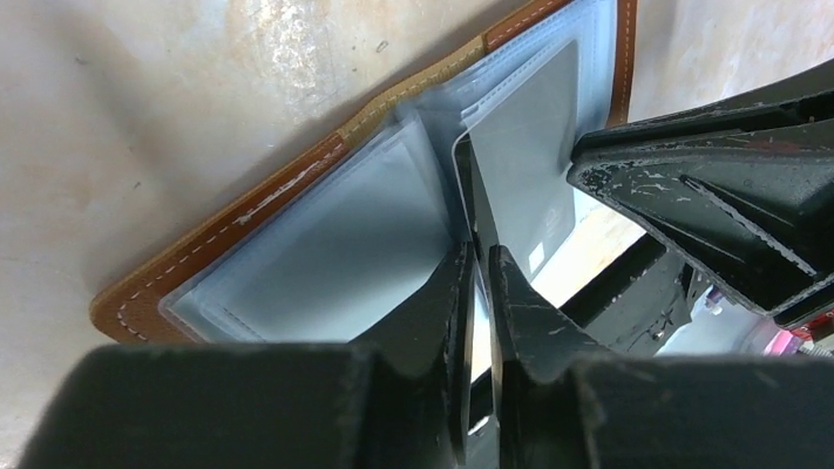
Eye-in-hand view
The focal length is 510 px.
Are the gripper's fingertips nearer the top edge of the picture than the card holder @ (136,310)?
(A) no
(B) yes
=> B
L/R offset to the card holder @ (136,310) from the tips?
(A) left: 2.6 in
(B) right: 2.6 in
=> A
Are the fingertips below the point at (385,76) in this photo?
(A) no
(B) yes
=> B
